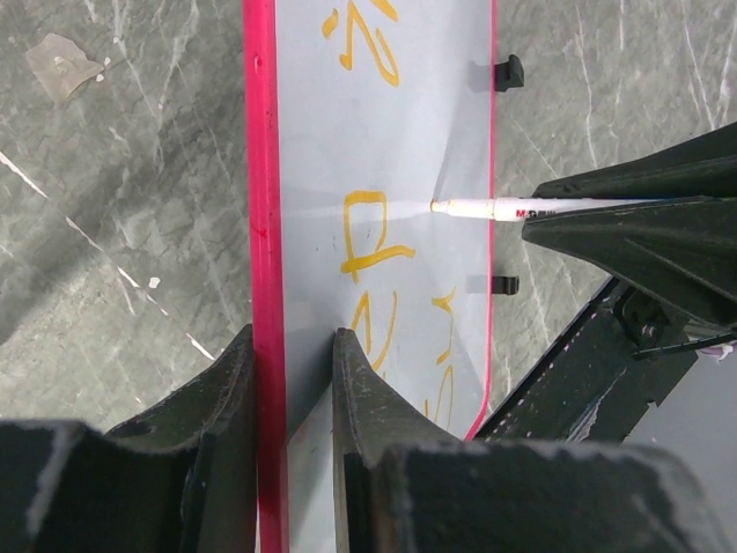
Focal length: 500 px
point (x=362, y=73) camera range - 159 mm.
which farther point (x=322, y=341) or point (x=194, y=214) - Point (x=194, y=214).
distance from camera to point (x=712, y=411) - 518 mm.
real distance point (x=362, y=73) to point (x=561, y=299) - 324 mm.
